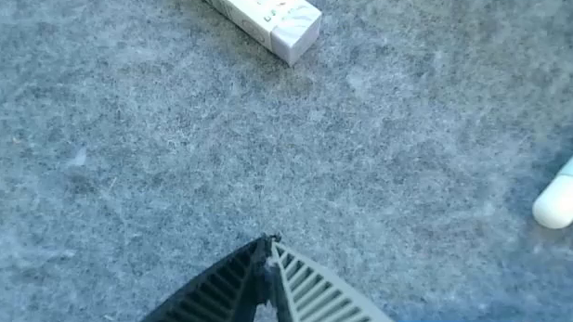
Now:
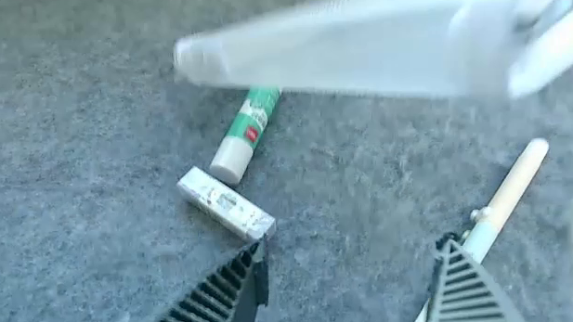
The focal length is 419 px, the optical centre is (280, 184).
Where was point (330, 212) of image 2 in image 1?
[412, 8]
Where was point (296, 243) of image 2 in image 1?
[351, 58]
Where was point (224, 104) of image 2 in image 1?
out of view
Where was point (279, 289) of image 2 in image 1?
[319, 129]
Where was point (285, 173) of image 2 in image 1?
out of view
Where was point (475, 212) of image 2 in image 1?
out of view
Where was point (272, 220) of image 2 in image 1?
[316, 14]
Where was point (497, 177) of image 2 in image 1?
out of view
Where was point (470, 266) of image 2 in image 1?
on the gripper
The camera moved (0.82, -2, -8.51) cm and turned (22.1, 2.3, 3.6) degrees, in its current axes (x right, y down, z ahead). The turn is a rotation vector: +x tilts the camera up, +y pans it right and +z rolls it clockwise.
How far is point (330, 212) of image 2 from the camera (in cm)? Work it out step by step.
Match in image 1: (412, 8)
Lens distortion: small
With the camera's turn undone = (412, 8) rotated by (-22.1, -2.3, -3.6) degrees = (378, 173)
Disparity in x = 378 − 330 = 48 px
Pixels from centre = 378 − 280 = 98 px
Depth = (focal length × move right − pixels from centre × move ahead) ÷ disparity = (419 × 0.82 − 98 × (-8.51)) ÷ 48 = (343.58 − (-833.98)) ÷ 48 = 1177.56 ÷ 48 = 24.5 cm
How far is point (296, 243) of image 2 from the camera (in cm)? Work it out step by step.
Match in image 1: (351, 58)
Lens distortion: small
With the camera's turn undone = (351, 58) rotated by (-22.1, -2.3, -3.6) degrees = (328, 220)
Disparity in x = 328 − 296 = 32 px
Pixels from centre = 328 − 280 = 48 px
Depth = (focal length × move right − pixels from centre × move ahead) ÷ disparity = (419 × 0.82 − 48 × (-8.51)) ÷ 32 = (343.58 − (-408.48)) ÷ 32 = 752.06 ÷ 32 = 23.5 cm
